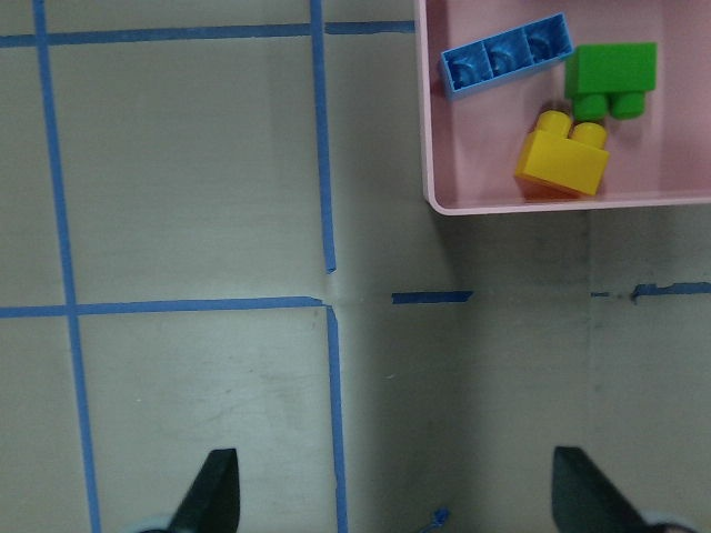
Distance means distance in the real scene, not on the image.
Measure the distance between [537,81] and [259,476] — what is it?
444mm

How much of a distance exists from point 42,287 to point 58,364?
7.4 cm

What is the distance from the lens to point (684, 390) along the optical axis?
1.579 ft

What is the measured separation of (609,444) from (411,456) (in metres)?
0.188

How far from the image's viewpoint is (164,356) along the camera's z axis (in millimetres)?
480

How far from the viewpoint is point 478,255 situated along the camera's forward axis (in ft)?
1.539

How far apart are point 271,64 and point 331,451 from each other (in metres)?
0.358

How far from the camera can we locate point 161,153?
0.460 meters

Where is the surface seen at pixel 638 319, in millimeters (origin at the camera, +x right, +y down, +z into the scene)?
(258, 47, 474)

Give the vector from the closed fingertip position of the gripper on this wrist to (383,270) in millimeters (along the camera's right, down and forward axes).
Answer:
(11, -56, 311)

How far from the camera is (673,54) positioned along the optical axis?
44.8 centimetres

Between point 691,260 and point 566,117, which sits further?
point 691,260

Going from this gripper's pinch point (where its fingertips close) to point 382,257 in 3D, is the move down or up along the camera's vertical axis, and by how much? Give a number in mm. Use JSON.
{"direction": "up", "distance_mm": 68}

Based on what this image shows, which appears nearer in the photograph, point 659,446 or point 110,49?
point 110,49

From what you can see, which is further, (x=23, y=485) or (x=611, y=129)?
(x=23, y=485)

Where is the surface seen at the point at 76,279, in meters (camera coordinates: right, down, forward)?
(-0.259, 0.010, 0.472)

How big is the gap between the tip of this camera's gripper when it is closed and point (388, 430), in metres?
0.341

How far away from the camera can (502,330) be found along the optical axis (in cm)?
47.6

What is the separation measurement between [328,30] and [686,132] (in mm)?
328

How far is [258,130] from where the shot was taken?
45.7 cm

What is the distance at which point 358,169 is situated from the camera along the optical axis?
461mm

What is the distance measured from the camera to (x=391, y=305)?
1.556 feet

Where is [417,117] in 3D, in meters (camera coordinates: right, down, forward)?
(0.052, -0.134, 0.456)

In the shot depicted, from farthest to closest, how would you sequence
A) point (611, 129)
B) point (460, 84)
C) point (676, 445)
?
point (676, 445), point (611, 129), point (460, 84)

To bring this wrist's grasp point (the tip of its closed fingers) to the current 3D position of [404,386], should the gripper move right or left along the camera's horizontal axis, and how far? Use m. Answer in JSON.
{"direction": "right", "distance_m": 0.031}

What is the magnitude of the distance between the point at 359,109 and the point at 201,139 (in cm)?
14.3

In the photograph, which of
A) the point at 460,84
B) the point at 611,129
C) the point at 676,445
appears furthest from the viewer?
the point at 676,445
